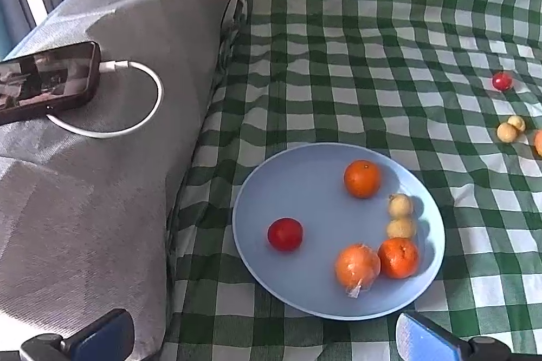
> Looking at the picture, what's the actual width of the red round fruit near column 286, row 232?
0.031 m
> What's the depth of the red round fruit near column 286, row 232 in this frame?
0.350 m
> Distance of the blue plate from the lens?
0.403 m
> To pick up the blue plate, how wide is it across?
0.196 m
